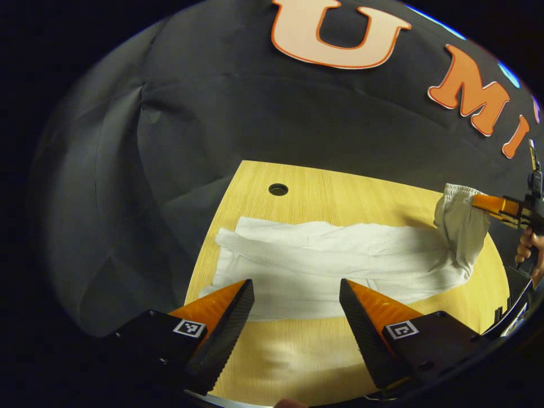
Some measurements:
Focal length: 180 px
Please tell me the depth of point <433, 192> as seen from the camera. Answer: About 569 mm.
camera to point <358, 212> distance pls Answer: About 456 mm.
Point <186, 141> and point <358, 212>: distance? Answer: About 534 mm.
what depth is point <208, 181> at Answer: About 575 mm.
